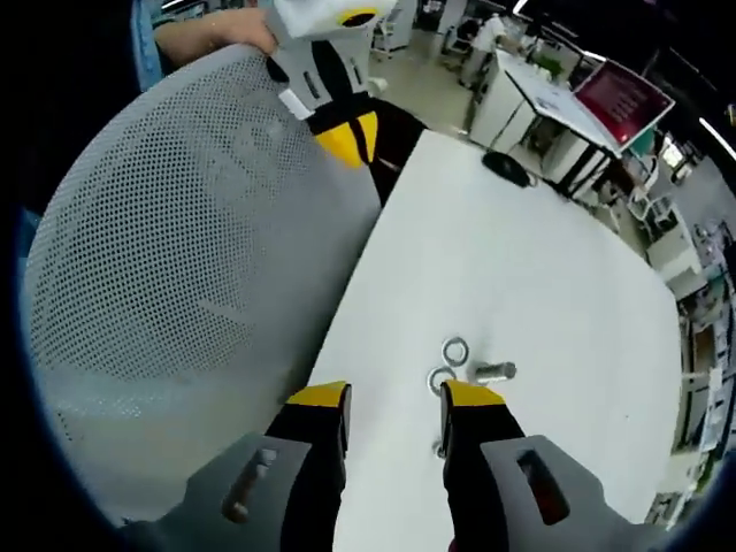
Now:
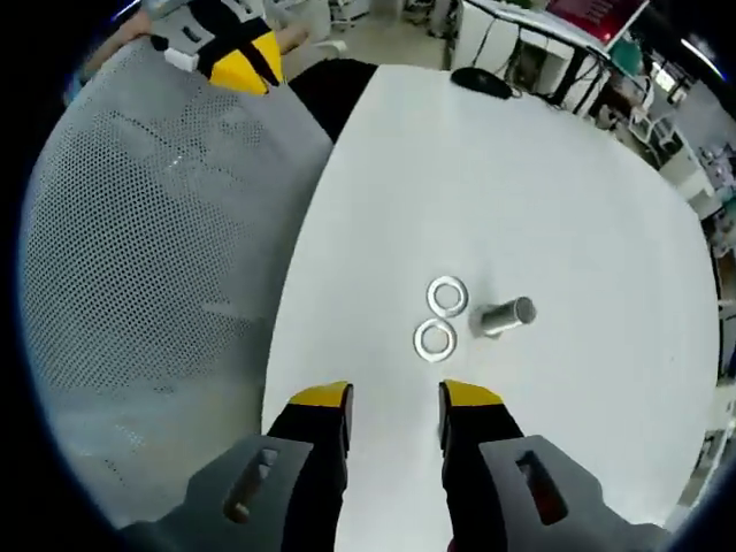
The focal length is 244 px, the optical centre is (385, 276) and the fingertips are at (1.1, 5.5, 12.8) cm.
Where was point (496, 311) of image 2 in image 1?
[487, 368]
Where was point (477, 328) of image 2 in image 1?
[472, 377]
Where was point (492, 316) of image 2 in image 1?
[484, 371]
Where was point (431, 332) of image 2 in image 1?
[439, 376]
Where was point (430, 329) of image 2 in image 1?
[438, 373]
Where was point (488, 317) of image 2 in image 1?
[481, 371]
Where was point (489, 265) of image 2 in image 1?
[486, 332]
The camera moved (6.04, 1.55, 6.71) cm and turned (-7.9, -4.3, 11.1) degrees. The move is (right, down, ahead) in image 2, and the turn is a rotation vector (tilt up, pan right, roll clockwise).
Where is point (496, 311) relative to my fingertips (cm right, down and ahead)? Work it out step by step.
Match in image 1: (487, 368)
Lens distortion: too large to triangulate
Estimated depth: about 15.7 cm
Right of the camera: about 7.8 cm
Down from the camera: about 2.4 cm
Offset = (right, down, depth) - fingertips = (7.8, 2.4, 15.7) - (1.1, 5.5, 12.8) = (6.7, -3.1, 2.9) cm
Would the fingertips close on that exact spot? no
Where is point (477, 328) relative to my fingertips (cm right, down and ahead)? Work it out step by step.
Match in image 1: (472, 377)
Lens distortion: too large to triangulate
Estimated depth: about 19.5 cm
Right of the camera: about 7.9 cm
Down from the camera: about 4.5 cm
Offset = (right, down, depth) - fingertips = (7.9, 4.5, 19.5) - (1.1, 5.5, 12.8) = (6.8, -1.0, 6.7) cm
Would the fingertips close on that exact spot? no
